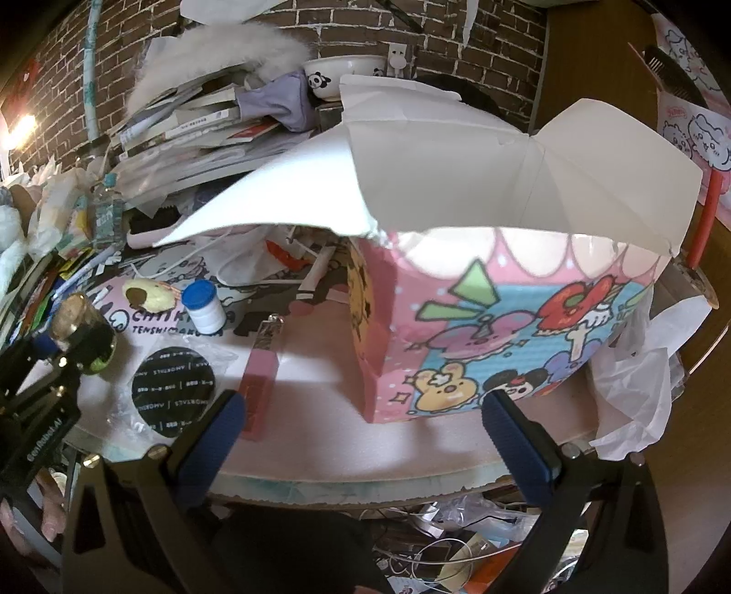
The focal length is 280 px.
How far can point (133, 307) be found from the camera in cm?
21.6

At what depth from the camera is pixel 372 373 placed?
0.404 feet

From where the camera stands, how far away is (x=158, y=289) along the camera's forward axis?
0.674 feet

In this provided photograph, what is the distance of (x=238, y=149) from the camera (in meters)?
0.268

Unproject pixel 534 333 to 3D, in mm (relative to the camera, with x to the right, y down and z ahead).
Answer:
(71, 10, 102)

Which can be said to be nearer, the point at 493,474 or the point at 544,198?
the point at 493,474

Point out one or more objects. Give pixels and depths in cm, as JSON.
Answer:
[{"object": "black round packet", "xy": [172, 389], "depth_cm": 14.8}, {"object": "blue cap", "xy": [200, 302], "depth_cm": 18.3}, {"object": "pink stick box", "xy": [261, 379], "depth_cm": 16.5}, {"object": "yellow puff", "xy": [149, 297], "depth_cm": 19.5}, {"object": "pink cartoon carton", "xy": [503, 329], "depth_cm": 9.5}]

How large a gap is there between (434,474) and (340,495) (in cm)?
5.7

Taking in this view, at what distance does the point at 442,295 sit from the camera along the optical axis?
3.05 inches

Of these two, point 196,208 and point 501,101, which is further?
point 501,101

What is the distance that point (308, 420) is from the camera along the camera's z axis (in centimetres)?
16.5

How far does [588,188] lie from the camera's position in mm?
125

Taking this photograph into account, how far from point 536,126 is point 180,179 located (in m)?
0.727

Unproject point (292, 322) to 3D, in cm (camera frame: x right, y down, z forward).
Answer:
(-5.8, 1.0, 22.0)

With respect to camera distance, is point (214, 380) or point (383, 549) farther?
point (383, 549)

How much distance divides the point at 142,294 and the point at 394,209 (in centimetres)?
23.3

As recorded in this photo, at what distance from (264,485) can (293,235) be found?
24.3 centimetres

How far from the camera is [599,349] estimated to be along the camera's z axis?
0.127 metres
